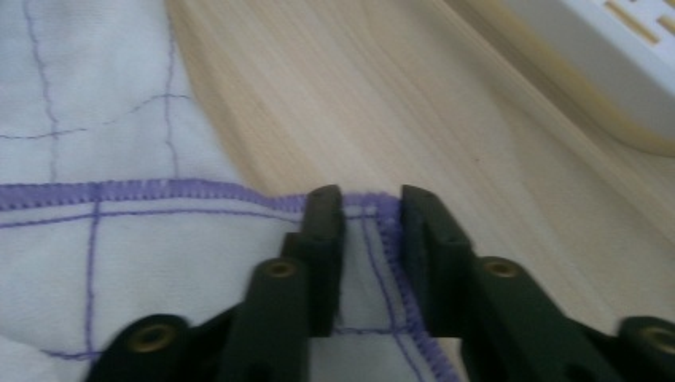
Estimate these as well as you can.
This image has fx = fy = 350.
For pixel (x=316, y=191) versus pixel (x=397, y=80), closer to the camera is pixel (x=316, y=191).
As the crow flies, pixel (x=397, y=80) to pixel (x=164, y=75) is 3.1in.
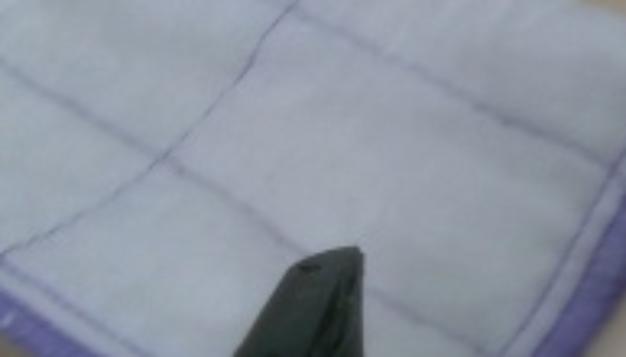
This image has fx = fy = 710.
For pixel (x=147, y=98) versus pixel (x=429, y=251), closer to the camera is pixel (x=429, y=251).
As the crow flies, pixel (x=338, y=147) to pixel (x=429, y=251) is 1.3in.
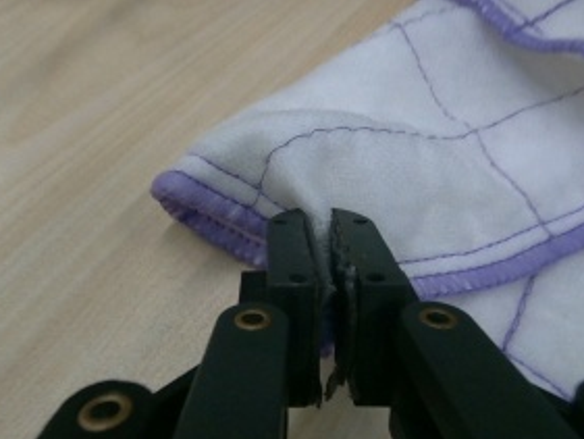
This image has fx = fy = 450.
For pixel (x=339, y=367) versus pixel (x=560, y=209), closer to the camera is pixel (x=339, y=367).
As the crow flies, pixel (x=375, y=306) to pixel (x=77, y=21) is 6.1in.
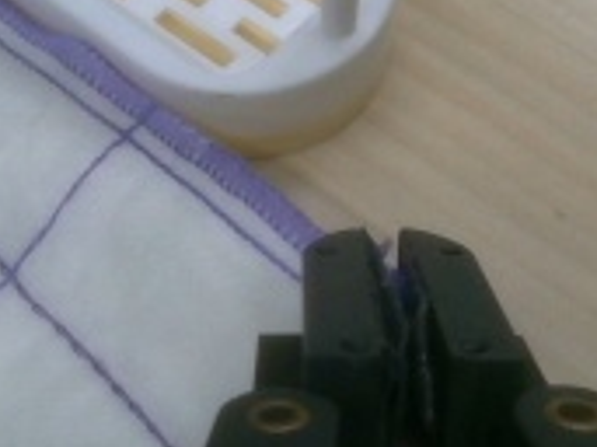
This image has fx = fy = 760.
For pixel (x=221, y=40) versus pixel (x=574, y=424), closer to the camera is pixel (x=574, y=424).
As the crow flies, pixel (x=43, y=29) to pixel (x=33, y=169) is 1.3in.
